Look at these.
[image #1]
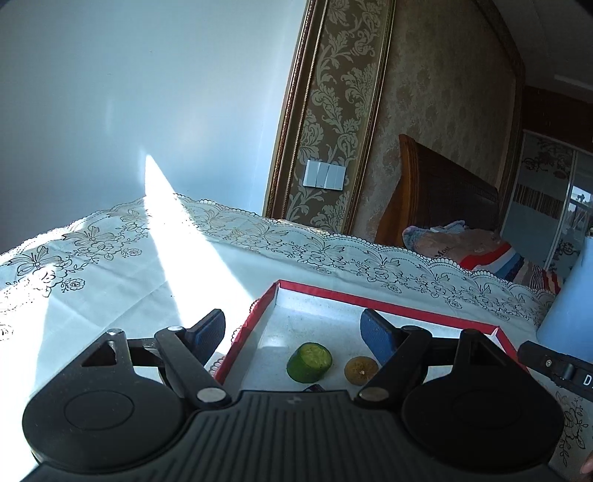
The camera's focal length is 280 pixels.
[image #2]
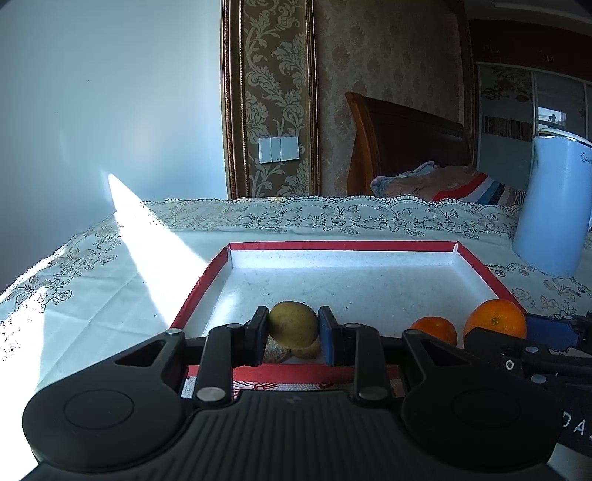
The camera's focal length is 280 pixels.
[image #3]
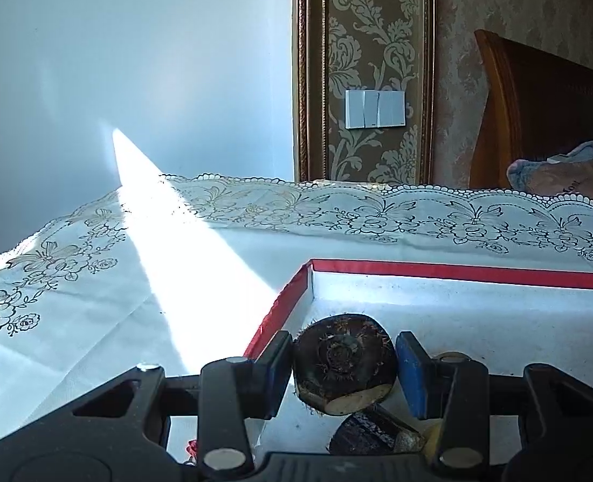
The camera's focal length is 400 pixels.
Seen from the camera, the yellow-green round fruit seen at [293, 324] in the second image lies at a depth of 13.8 centimeters.
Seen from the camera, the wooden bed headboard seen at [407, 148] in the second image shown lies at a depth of 137.4 centimeters.
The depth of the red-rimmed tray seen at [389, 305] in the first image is 30.9 centimeters.
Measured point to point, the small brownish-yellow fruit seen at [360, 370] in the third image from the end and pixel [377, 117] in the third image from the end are 99.1 centimeters apart.
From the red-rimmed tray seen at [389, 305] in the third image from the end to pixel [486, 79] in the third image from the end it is 218.4 centimeters.
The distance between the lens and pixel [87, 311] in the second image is 25.6 centimeters.
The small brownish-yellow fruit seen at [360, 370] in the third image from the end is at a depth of 21.7 centimeters.
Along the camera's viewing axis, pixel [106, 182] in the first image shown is 64.6 centimeters out.
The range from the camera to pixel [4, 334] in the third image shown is 26.8 centimeters.
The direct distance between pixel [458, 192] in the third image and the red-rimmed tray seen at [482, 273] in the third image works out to 29.2 centimeters.
